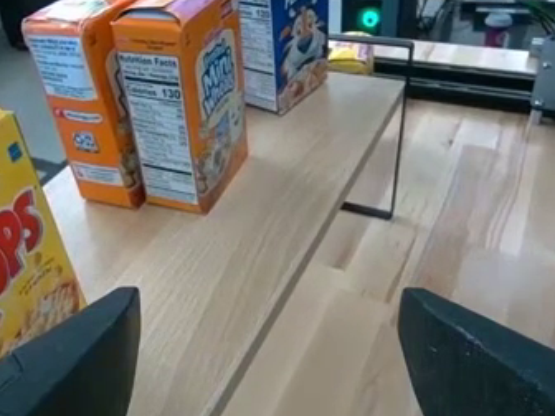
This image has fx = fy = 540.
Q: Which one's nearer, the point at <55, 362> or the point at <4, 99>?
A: Should be the point at <55, 362>.
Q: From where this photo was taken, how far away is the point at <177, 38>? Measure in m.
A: 0.26 m or so.
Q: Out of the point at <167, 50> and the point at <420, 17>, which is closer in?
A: The point at <167, 50>, it seems.
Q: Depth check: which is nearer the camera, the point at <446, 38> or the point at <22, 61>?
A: The point at <446, 38>, by the look of it.
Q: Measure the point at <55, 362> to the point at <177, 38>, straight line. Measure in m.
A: roughly 0.22 m
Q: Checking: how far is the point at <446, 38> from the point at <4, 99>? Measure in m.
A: I get 2.26 m.
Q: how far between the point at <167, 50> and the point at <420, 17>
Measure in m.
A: It's about 2.42 m.
